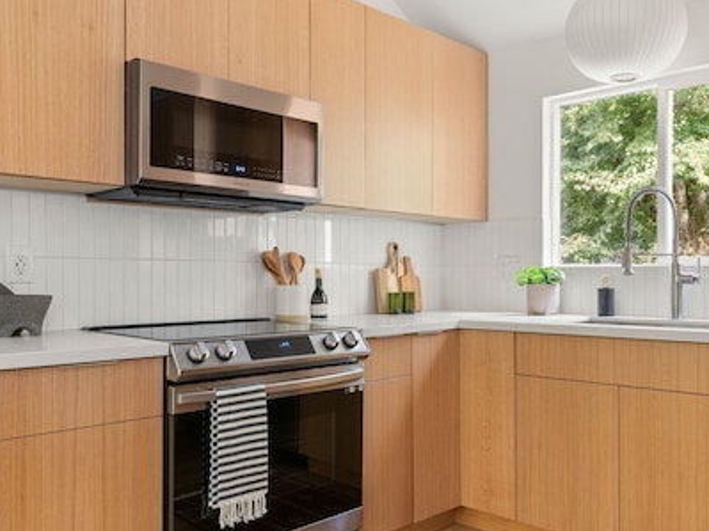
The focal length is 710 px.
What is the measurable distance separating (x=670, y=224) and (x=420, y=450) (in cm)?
150

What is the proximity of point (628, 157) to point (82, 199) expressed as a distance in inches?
93.0

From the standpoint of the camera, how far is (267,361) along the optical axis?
2246mm

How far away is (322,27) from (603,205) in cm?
155

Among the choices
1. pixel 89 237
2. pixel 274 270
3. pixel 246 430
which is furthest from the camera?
pixel 274 270

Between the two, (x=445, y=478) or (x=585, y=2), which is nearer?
(x=585, y=2)

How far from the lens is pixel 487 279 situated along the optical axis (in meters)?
3.70

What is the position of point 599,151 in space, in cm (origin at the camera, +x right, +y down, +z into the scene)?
(120, -55, 337)

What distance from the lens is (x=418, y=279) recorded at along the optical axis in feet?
12.0

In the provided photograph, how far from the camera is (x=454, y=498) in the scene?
9.65 feet

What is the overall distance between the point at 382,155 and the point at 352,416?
1.21 m

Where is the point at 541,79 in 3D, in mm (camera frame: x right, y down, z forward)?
(935, -932, 3499)

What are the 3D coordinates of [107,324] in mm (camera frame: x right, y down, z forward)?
(-877, 212, 2621)

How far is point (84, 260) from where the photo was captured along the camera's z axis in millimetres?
2571

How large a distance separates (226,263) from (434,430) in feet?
3.58

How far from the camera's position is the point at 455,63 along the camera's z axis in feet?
11.6

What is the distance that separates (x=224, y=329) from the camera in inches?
99.2

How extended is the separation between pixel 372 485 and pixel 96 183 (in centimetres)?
143

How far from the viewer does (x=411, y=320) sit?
299 centimetres

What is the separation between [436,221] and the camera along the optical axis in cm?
372

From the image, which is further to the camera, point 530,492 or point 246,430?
point 530,492

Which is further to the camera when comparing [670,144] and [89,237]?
[670,144]

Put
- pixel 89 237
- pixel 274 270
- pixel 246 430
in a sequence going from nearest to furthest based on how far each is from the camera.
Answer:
pixel 246 430, pixel 89 237, pixel 274 270
